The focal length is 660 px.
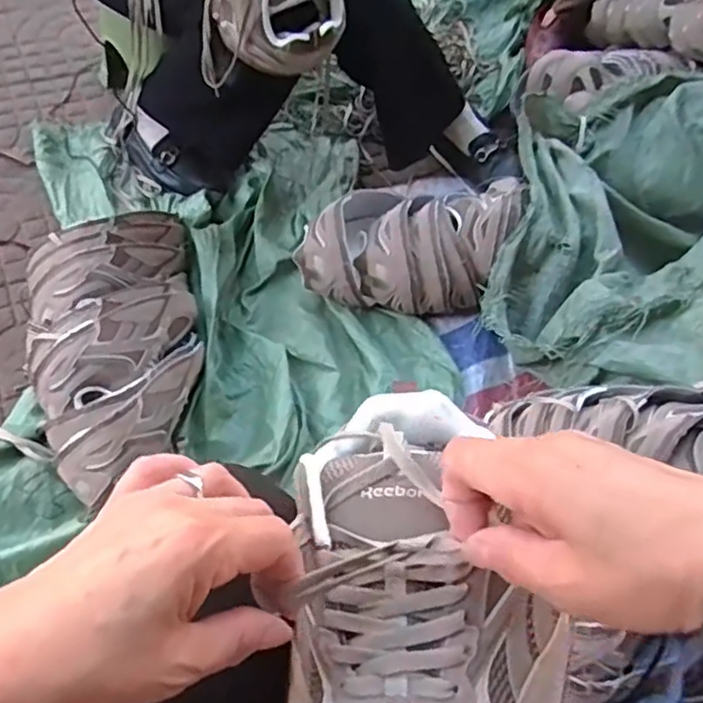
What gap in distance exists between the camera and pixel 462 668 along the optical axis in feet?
0.973

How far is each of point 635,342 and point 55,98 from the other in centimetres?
114.6

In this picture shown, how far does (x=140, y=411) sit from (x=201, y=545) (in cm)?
57.2

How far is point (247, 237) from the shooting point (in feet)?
3.535

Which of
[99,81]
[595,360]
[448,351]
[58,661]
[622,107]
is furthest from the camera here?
[99,81]

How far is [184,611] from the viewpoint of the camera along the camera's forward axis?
0.799 ft

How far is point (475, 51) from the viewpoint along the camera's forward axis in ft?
4.691

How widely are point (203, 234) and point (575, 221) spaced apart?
57.2cm

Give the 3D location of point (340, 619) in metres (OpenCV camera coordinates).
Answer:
(-0.005, 0.127, 0.312)

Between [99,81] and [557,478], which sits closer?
[557,478]

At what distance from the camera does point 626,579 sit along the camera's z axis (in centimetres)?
21.5

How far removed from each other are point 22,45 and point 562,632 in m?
1.509

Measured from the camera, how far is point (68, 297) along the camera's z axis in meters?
0.833

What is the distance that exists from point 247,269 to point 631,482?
89.5 cm

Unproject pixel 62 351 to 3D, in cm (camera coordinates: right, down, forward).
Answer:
(-34.6, -0.1, 78.7)

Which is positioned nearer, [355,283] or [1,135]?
[355,283]

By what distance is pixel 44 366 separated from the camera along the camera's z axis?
797 mm

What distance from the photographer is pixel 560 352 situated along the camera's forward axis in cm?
92.9

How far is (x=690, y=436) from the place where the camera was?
2.194 feet

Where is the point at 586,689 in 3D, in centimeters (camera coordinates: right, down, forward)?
(23.0, 33.1, 64.3)

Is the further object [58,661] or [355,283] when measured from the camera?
[355,283]

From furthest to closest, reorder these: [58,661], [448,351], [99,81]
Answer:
[99,81]
[448,351]
[58,661]

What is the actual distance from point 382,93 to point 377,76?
2.9cm
